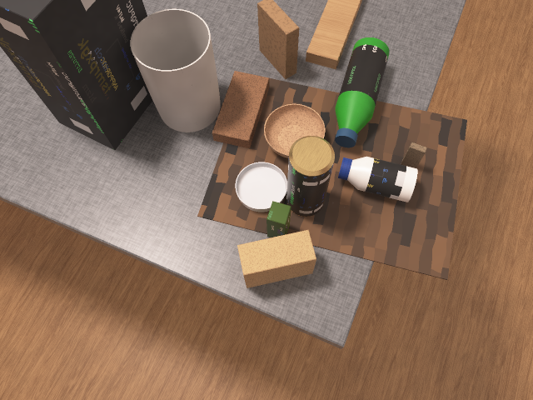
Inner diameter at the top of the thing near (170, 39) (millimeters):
98
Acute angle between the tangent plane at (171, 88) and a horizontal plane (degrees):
90
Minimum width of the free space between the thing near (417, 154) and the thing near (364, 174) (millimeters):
16
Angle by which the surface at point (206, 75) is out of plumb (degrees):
0
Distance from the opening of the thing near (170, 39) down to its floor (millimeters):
144
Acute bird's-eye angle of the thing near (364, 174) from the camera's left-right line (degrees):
17
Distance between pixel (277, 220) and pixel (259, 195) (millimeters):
93
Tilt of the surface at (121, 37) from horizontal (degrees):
90
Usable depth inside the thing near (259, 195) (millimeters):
11
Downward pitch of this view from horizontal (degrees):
66
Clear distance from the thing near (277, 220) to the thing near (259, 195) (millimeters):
13
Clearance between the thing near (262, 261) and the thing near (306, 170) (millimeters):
41
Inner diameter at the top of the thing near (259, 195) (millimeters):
71
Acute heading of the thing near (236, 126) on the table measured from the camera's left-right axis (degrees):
75
